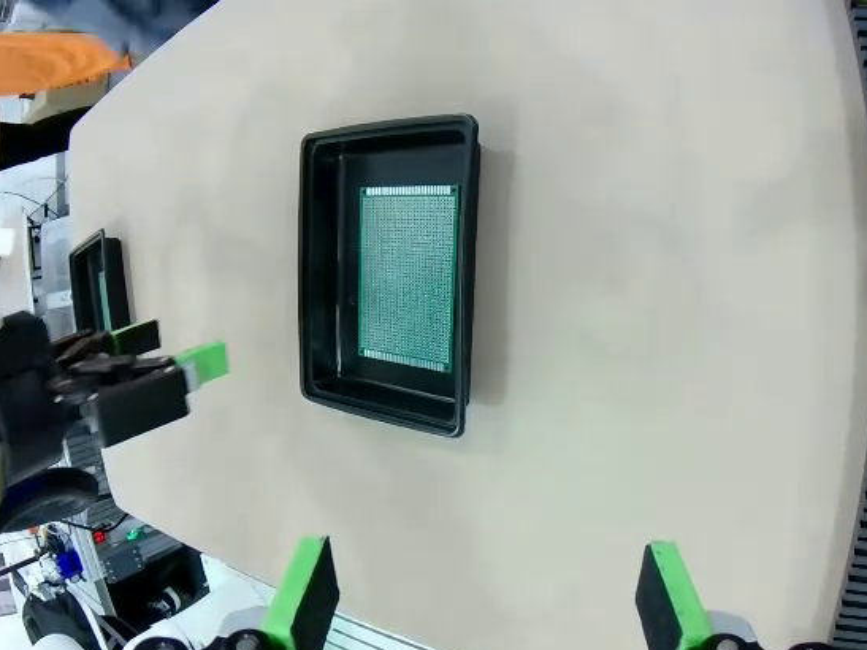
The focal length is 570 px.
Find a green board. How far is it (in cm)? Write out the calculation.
Position in the image: (406, 221)
Edges: (406, 364), (409, 185)
Size in the image = √((409 − 406)² + (364 − 185)²) = 179 px
Real size ≈ 12.0 cm
Distance from the camera = focal length × real size ÷ size in the image = 570 × 12.0 ÷ 179 = 38.2 cm
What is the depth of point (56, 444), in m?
0.253
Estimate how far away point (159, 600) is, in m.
2.244
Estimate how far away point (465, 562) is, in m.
0.401
